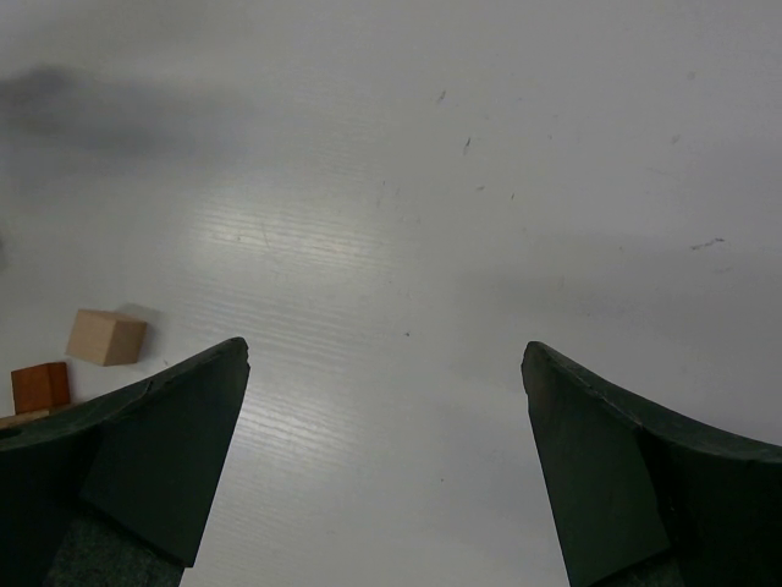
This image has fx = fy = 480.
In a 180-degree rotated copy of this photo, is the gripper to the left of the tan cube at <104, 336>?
yes
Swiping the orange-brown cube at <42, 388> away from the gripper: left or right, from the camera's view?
left
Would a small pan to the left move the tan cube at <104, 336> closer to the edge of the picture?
no
